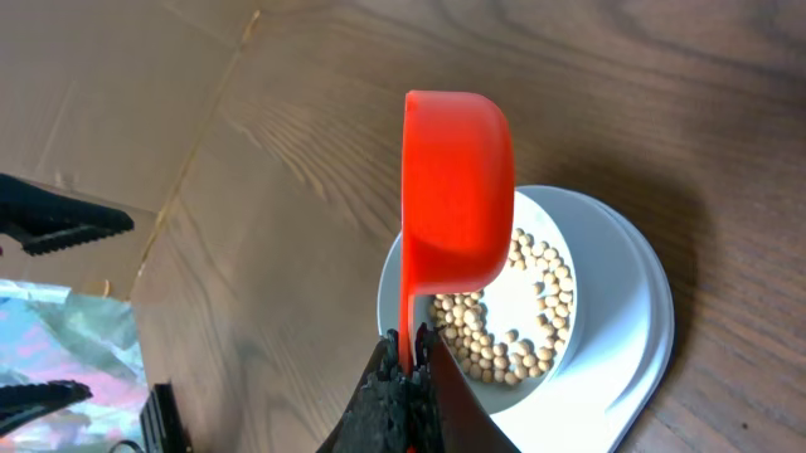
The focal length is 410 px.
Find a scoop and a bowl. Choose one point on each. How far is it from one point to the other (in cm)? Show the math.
Scoop: at (457, 181), depth ≈ 10.2 cm
Bowl: at (508, 300), depth ≈ 23.2 cm
Gap across the image ≈ 7.1 cm
Depth gap = 23.2 − 10.2 = 13.0 cm
Total distance = √(gap across the image² + depth gap²) = √(7.1² + 13.0²) = 14.8 cm
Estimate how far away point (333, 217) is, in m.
0.447
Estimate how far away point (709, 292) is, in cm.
20.8
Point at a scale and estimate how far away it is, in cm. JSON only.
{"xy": [577, 415], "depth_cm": 20.3}
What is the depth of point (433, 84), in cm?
39.5
